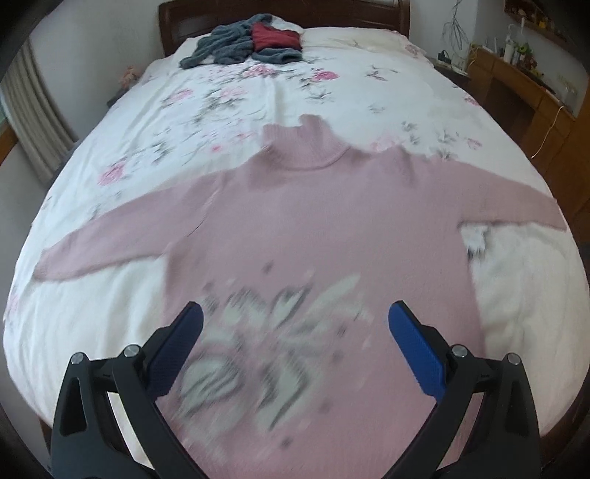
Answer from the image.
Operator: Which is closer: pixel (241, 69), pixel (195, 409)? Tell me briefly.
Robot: Between pixel (241, 69) and pixel (195, 409), the one that comes first in depth is pixel (195, 409).
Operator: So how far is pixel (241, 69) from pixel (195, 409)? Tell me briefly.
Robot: The segment joining pixel (241, 69) and pixel (195, 409) has a length of 1017 millimetres.
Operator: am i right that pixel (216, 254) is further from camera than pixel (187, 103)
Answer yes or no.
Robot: No
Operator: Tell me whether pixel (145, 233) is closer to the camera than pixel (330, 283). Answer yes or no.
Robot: No
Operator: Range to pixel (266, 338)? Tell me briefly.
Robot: The depth of pixel (266, 338) is 242 millimetres.
